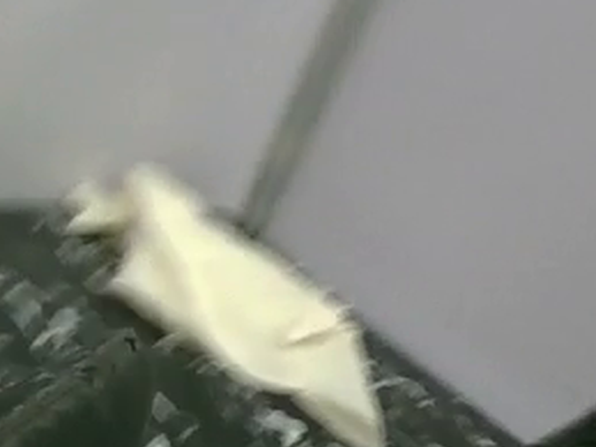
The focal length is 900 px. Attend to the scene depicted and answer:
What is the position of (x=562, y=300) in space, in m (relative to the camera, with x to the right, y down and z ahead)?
(0.276, 0.080, 0.907)

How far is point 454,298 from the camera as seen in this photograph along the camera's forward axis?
98.3 centimetres

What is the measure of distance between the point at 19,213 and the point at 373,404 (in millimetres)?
377

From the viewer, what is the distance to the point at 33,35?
81.4cm

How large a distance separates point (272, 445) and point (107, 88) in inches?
15.68

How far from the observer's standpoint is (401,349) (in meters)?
0.956

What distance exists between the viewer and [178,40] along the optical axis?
0.932m

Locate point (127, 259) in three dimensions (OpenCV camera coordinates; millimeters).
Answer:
(-152, 33, 855)

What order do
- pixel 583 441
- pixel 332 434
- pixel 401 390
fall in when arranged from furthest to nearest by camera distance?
pixel 401 390, pixel 332 434, pixel 583 441

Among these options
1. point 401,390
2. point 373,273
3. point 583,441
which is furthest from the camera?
point 373,273

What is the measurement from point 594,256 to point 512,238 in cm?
9.4

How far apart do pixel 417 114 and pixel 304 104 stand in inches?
5.94

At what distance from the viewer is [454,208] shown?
0.985 metres

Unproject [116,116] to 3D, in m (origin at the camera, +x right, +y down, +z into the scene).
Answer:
(-0.176, -0.106, 0.929)

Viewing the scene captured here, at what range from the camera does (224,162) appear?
1.084 m

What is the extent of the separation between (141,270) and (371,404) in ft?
0.791

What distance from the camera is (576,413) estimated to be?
89.9 centimetres

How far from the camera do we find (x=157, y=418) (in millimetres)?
671

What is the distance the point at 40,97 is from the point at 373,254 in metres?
0.402

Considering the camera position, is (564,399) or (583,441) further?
(564,399)

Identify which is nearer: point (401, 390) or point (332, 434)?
point (332, 434)

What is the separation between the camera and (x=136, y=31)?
2.917ft
